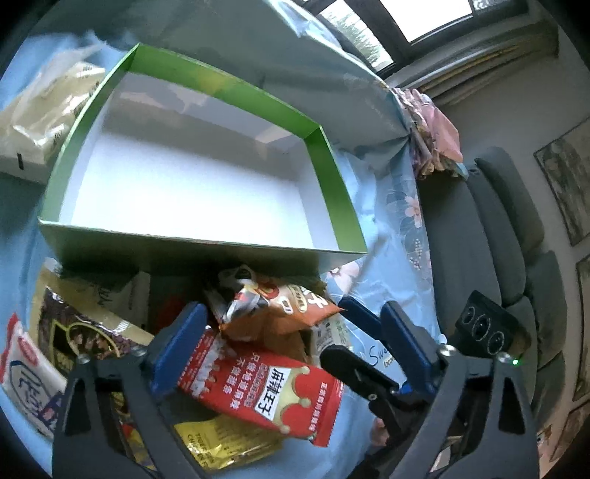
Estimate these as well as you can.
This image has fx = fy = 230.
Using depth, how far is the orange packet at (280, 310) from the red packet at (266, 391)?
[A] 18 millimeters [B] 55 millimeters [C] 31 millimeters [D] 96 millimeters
B

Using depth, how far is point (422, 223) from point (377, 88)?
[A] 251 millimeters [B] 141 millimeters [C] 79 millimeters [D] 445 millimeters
D

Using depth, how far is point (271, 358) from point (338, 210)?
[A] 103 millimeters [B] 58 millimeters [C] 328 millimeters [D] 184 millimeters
D

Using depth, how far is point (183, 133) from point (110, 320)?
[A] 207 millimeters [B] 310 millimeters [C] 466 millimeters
A

